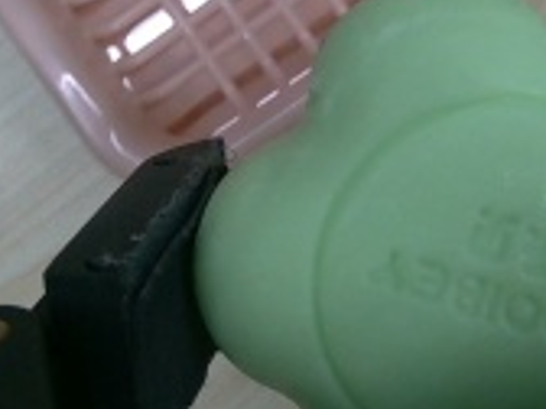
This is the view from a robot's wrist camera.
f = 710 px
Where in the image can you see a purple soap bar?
Not in the image
